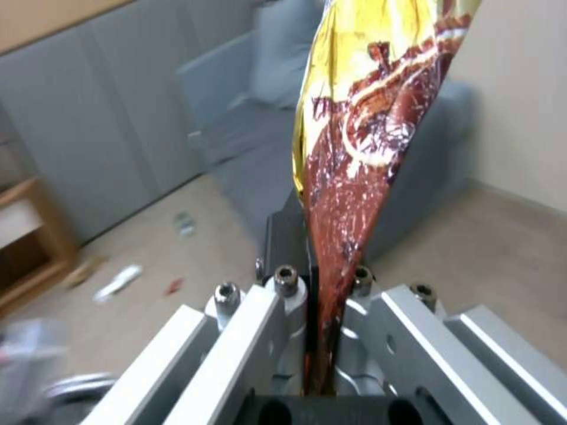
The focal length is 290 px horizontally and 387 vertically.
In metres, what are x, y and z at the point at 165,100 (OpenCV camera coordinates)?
(-0.706, -0.503, 1.717)

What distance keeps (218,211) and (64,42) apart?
0.975 metres

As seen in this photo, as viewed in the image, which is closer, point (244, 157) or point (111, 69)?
point (244, 157)

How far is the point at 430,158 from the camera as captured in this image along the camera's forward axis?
0.842 m

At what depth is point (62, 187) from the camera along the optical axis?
1585 millimetres

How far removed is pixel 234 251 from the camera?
4.353 feet

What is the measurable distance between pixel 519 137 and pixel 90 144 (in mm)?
1921

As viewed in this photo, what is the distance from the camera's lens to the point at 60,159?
60.64 inches

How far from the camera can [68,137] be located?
150.6cm

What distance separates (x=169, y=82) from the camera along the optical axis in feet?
5.571

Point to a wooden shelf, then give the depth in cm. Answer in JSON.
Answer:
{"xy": [30, 247], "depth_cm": 149.2}

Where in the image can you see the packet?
[360, 147]

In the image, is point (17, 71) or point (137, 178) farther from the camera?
point (137, 178)

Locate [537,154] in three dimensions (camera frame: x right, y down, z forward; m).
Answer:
(0.767, -0.133, 0.861)

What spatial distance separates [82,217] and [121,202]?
0.217 metres

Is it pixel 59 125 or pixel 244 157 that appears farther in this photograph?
pixel 59 125

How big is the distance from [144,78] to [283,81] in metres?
0.812

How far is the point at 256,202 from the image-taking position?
872 mm

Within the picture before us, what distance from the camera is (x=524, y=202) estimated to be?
0.927m
